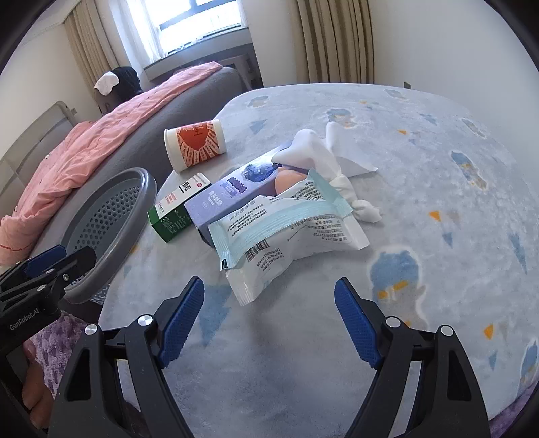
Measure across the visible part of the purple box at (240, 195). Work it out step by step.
Actual size ≈ 9.3 cm
Endpoints: (196, 227), (277, 169)
Size in the image = sqrt((277 - 196)^2 + (227 - 169)^2) = 100 px
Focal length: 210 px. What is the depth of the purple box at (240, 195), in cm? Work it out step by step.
Distance from the camera = focal length * actual size / size in the image = 210 * 9.3 / 100 = 19.5 cm
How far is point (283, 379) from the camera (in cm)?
11.4
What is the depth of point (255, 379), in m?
0.116
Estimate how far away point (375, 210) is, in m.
0.167
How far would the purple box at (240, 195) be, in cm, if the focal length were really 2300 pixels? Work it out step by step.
Distance from the camera = focal length * actual size / size in the image = 2300 * 9.3 / 100 = 213.9 cm
